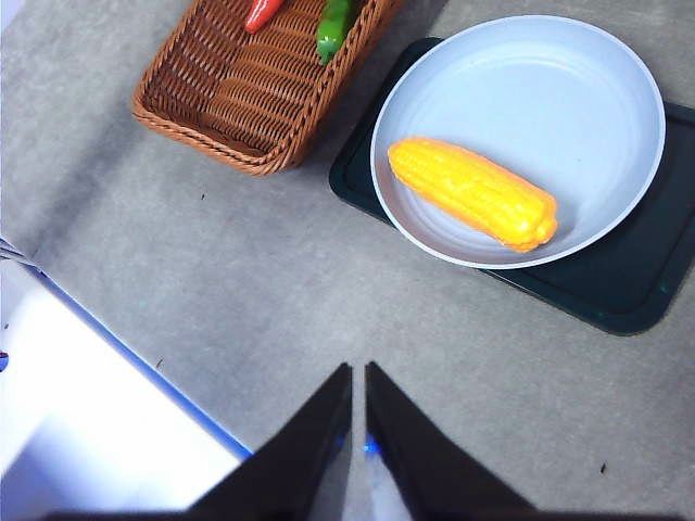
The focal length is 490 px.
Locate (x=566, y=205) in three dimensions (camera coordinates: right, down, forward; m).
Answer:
(0.145, -0.037, 0.340)

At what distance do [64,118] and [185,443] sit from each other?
0.42 metres

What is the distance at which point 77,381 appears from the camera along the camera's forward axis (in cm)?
44.9

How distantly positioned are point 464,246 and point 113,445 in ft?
1.09

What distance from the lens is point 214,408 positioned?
0.39 meters

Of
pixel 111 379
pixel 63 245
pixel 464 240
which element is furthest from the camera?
pixel 63 245

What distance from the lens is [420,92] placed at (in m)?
0.39

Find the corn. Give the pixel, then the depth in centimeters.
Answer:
(472,192), 32.0 centimeters

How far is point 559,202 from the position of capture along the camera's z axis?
13.49 inches

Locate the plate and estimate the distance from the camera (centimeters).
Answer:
(565, 98), 36.4 centimeters

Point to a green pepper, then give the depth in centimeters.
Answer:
(335, 24), 41.8 centimeters

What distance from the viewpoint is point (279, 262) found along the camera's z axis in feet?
1.36

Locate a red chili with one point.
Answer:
[262, 12]

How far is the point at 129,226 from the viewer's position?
489 millimetres

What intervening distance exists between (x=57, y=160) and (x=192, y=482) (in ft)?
1.31

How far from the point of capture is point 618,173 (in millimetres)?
331

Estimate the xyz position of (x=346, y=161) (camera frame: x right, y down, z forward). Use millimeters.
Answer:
(-8, -84, 419)

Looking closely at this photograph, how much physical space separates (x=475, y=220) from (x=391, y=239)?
0.08 meters

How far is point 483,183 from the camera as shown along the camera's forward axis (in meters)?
0.32

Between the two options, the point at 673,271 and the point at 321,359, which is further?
the point at 321,359

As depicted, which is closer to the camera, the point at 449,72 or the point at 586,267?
the point at 586,267
